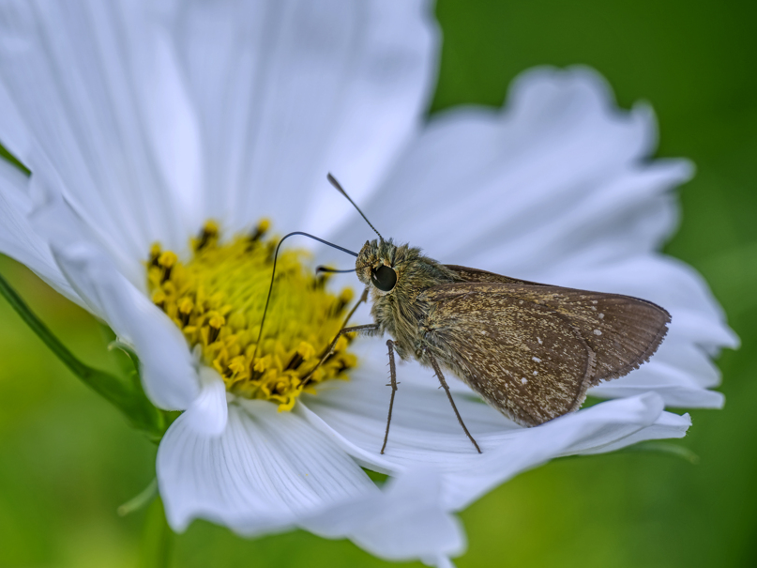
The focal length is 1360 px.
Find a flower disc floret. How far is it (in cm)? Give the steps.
Location: (239, 307)
Edge pixels: (155, 245), (343, 376)
Size in the image = √((343 − 155)² + (376 − 245)²) = 229 px
True size ≈ 1.4 cm
Depth = focal length × true size ÷ size in the image = 1360 × 1.4 ÷ 229 = 8.3 cm
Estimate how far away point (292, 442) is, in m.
0.078
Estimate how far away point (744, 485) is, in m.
0.097
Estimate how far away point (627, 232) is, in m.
0.096
